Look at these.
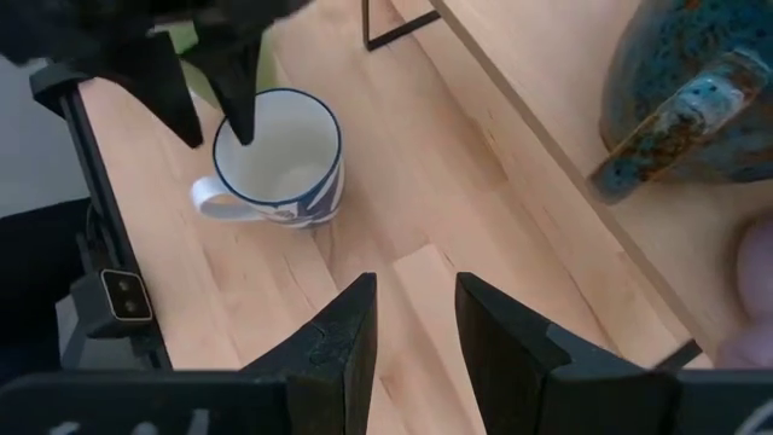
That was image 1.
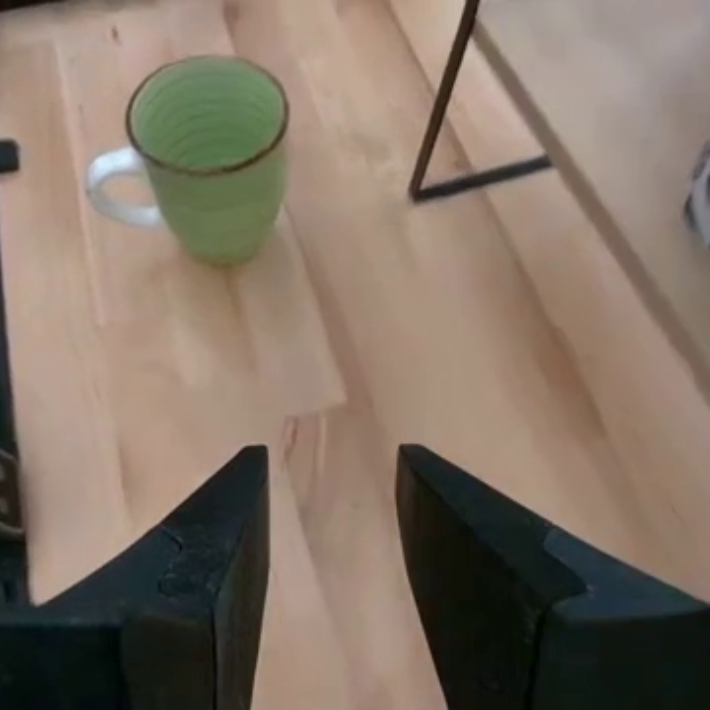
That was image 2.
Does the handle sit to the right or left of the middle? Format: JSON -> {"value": "left"}
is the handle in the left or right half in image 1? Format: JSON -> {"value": "right"}
